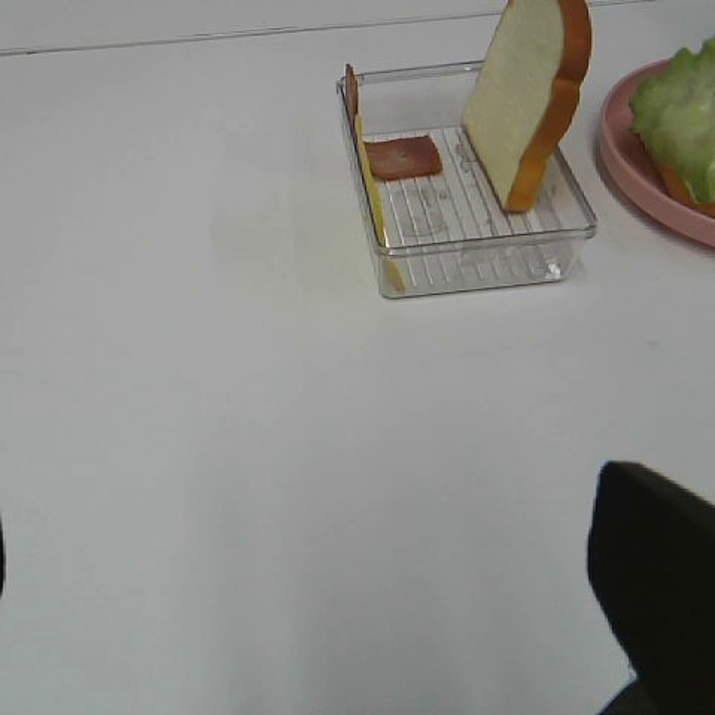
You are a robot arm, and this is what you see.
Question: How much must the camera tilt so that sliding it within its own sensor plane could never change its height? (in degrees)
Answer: 37

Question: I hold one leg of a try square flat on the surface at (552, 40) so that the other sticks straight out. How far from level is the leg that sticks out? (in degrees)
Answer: 9

